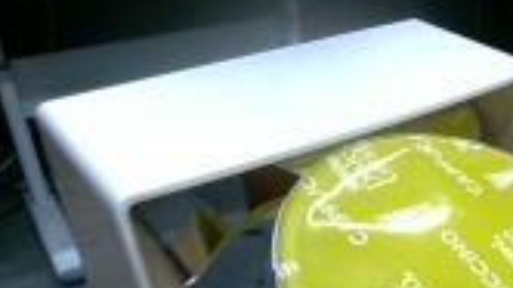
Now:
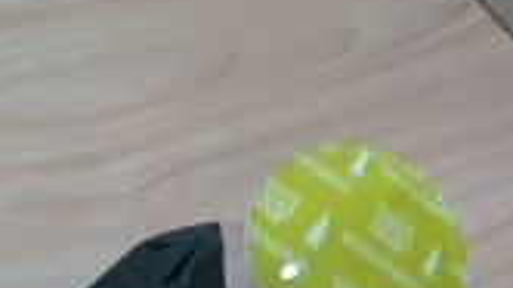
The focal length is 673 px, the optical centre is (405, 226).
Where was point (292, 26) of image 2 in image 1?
out of view
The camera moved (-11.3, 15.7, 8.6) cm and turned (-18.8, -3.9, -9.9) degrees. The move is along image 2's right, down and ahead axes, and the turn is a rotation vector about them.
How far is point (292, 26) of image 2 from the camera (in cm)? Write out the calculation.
Match in image 1: out of view, so can't triangulate
Depth by eye ≈ 24.1 cm
